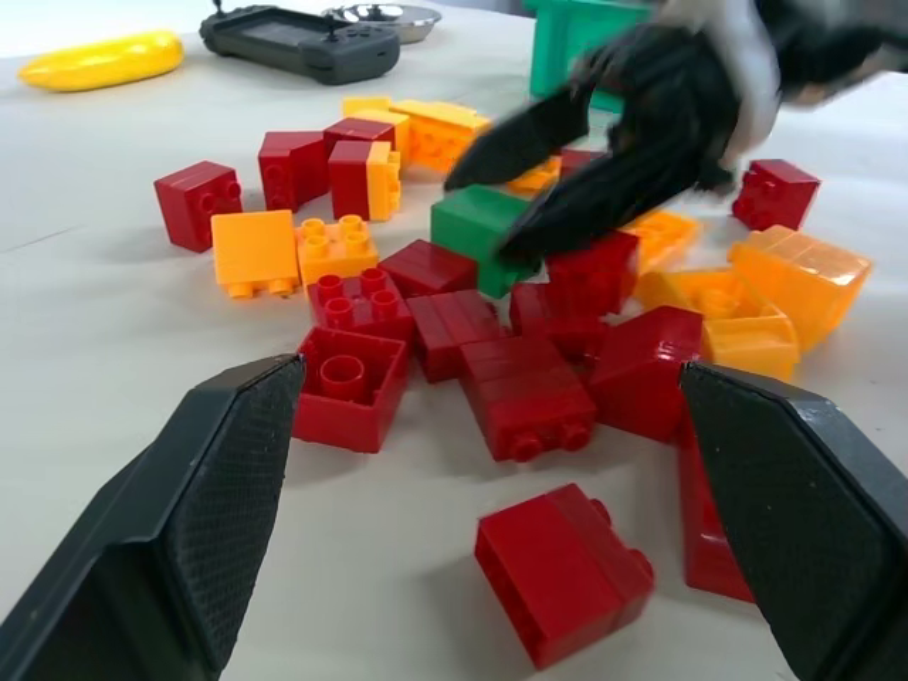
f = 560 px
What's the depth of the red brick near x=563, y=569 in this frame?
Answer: About 13.4 centimeters
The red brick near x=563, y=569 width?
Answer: About 3.4 centimeters
